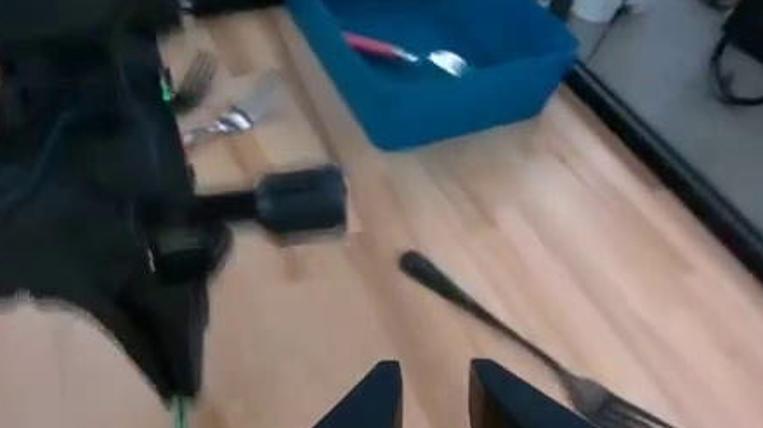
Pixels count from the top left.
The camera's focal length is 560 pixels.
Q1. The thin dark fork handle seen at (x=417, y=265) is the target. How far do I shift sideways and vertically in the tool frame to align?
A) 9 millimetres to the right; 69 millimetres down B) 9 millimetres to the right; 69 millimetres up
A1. A

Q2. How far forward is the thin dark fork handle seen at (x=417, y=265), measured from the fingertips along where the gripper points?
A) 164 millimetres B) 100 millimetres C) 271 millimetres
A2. C

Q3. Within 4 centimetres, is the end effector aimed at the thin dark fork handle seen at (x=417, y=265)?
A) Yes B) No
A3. B

